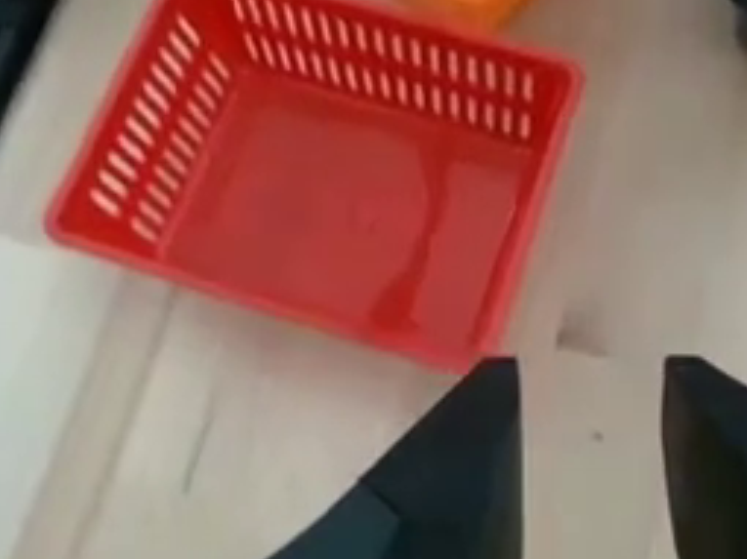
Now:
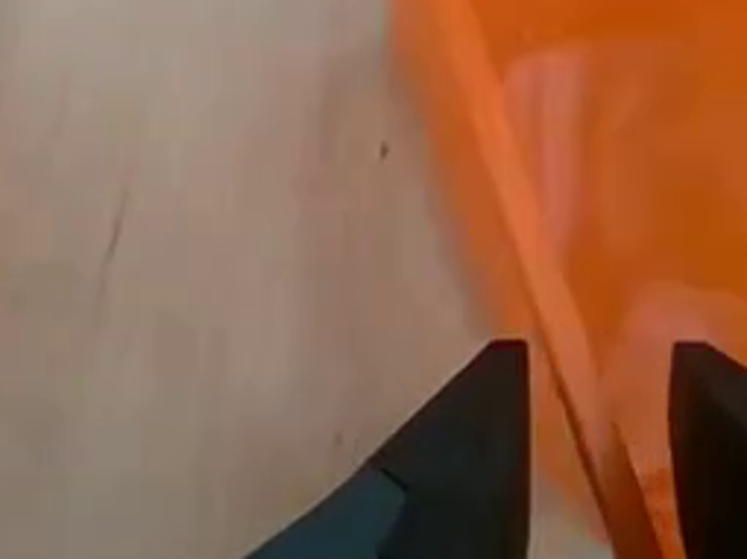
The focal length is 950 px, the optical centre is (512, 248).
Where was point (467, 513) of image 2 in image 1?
on the gripper
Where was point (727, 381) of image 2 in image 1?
on the gripper
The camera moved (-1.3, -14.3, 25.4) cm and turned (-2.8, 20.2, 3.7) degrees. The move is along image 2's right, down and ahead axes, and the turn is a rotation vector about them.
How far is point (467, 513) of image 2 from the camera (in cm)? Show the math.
In image 1: it moves with the camera, so can't triangulate
Depth ≈ 6.9 cm
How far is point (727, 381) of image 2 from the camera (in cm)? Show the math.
In image 1: it moves with the camera, so can't triangulate
Depth ≈ 9.6 cm
